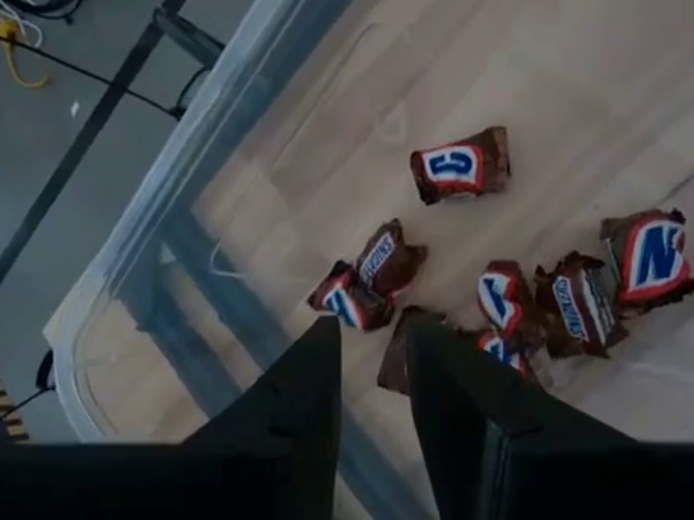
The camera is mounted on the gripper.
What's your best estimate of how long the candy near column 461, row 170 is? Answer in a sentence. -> The object referred to as the candy near column 461, row 170 is roughly 4.9 centimetres long.
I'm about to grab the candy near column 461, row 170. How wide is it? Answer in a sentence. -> The candy near column 461, row 170 has a width of 2.9 centimetres.
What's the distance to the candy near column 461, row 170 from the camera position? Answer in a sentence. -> The candy near column 461, row 170 sits 24.9 centimetres from the camera.
